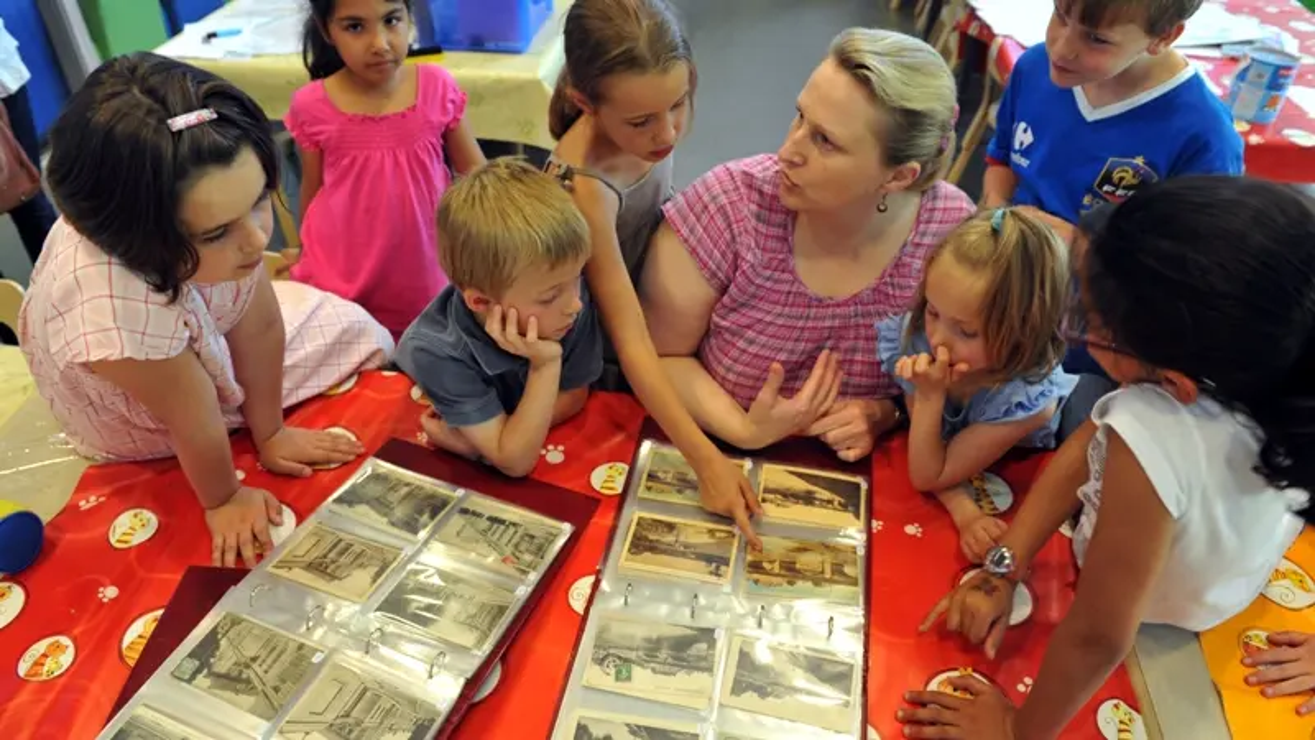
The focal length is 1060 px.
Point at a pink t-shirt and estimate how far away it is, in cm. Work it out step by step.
Position in the image: (775, 286)
Opposite edges: (666, 217), (906, 309)
Size in the image = sqrt((906 - 666)^2 + (309 - 217)^2) = 257 px
Real size: about 35.3 cm
Depth = focal length * real size / size in the image = 1060 * 35.3 / 257 = 145.6 cm
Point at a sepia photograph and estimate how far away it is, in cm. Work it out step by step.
Position in the image: (247, 665)
Opposite edges: (179, 661), (309, 670)
Size in the image = sqrt((309 - 179)^2 + (670 - 661)^2) = 130 px
Real size: about 13.7 cm
Depth = focal length * real size / size in the image = 1060 * 13.7 / 130 = 111.7 cm
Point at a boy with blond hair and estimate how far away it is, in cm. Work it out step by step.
Position in the image: (505, 318)
Opposite edges: (495, 466), (518, 163)
Size in the image = sqrt((518 - 495)^2 + (466 - 163)^2) = 304 px
Real size: about 38.5 cm
Depth = focal length * real size / size in the image = 1060 * 38.5 / 304 = 134.2 cm
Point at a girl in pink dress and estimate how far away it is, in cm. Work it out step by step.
Position in the image: (181, 291)
Opposite edges: (112, 60), (250, 558)
Size in the image = sqrt((250 - 112)^2 + (558 - 60)^2) = 517 px
Real size: about 58.3 cm
Depth = focal length * real size / size in the image = 1060 * 58.3 / 517 = 119.5 cm
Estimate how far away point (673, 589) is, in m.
1.22
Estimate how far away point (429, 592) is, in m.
1.20
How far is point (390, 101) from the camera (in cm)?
188.6
